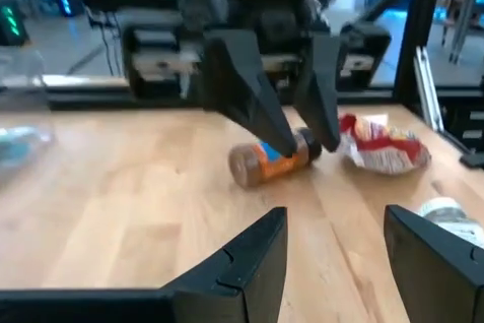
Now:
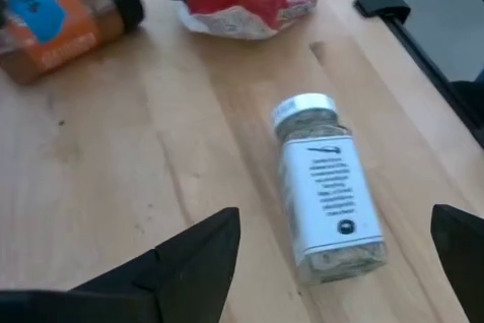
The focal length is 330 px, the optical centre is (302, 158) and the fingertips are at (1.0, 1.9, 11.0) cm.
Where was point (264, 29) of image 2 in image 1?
[404, 164]
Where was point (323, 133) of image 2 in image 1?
[457, 222]
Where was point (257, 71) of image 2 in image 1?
[392, 195]
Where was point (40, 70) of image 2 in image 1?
[262, 178]
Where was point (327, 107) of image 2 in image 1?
[456, 207]
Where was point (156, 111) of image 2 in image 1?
[327, 211]
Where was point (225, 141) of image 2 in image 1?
[376, 234]
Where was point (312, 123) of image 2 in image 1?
[446, 216]
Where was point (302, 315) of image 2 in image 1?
out of view
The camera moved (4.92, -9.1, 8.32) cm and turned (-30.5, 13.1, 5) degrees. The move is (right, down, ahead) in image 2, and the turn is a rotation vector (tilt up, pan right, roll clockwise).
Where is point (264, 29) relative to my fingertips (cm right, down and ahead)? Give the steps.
Same point in image 1: (404, 164)
Lens distortion: small
With the camera's turn undone = (404, 164) rotated by (30.5, -13.1, -5) degrees = (325, -32)
Shift in x = 325 − 264 = 61 px
Pixels from centre = 325 − 302 = 23 px
Depth = (focal length × move right − pixels from centre × move ahead) / shift = (330 × 4.92 − 23 × 8.32) / 61 = (1623.6 − 191.36) / 61 = 1432.24 / 61 = 23.5 cm
Right of the camera = (x − centre x) × depth / focal length = (264 − 302) × 23.5 / 330 = -2.7 cm
Down from the camera = (y − centre y) × depth / focal length = (29 − 158) × 23.5 / 330 = -9.2 cm
From the fingertips = (right, down, depth) − fingertips = (-2.7, -9.2, 23.5) − (1.0, 1.9, 11.0) = (-3.7, -11.1, 12.5) cm
Between the fingers? no
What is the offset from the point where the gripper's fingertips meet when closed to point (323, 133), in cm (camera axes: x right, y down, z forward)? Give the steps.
Same point in image 1: (457, 222)
Lens distortion: small
With the camera's turn undone = (457, 222) rotated by (30.5, -13.1, -5) degrees = (373, 32)
Shift in y = 32 − 133 = -101 px
Pixels from centre = 32 − 158 = -126 px
Depth = (focal length × move down − pixels from centre × move ahead) / shift = (330 × (-9.1) − (-126) × 8.32) / (-101) = (-3003 − (-1048.32)) / (-101) = -1954.68 / (-101) = 19.4 cm
Right of the camera = (x − centre x) × depth / focal length = (323 − 302) × 19.4 / 330 = 1.2 cm
Down from the camera = (y − centre y) × depth / focal length = (133 − 158) × 19.4 / 330 = -1.5 cm
From the fingertips = (right, down, depth) − fingertips = (1.2, -1.5, 19.4) − (1.0, 1.9, 11.0) = (0.2, -3.4, 8.4) cm
Between the fingers? no
